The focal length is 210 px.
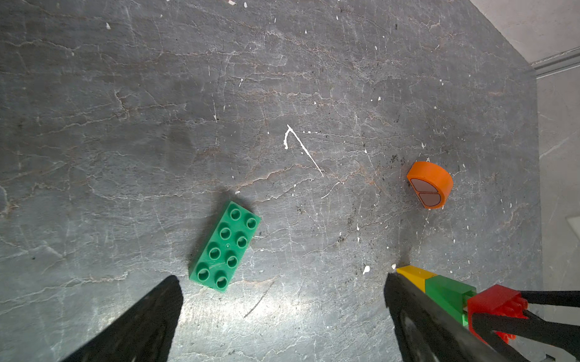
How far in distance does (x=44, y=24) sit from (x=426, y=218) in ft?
1.517

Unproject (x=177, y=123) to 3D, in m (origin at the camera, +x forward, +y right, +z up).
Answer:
(0.177, -0.097, 0.046)

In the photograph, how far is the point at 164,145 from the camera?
0.173 meters

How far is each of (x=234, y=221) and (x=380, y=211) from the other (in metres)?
0.201

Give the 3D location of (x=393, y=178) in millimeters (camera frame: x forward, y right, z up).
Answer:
(304, 147, 4)

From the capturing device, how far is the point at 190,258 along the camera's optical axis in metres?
0.182

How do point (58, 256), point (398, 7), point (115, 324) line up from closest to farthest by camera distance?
point (115, 324), point (58, 256), point (398, 7)

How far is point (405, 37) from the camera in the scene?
32.8cm

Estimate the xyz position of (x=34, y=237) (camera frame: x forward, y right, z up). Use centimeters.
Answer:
(13.8, -17.0, -3.5)

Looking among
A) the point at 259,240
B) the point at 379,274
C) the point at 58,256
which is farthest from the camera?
the point at 379,274

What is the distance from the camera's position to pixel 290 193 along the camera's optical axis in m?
0.227

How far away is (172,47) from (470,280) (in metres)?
0.549

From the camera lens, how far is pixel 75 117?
5.79 inches

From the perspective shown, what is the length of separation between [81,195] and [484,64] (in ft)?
2.275

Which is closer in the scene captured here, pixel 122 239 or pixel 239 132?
pixel 122 239

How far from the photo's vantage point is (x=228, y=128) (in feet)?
0.647

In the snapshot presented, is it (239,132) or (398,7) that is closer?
(239,132)

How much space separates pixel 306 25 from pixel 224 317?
0.988ft

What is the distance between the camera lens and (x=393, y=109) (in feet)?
1.014

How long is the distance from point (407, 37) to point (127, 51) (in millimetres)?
379

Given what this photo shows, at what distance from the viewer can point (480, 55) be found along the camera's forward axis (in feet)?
1.474

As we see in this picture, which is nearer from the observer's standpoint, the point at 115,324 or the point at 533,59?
the point at 115,324

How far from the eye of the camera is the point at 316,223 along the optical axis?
0.241 meters
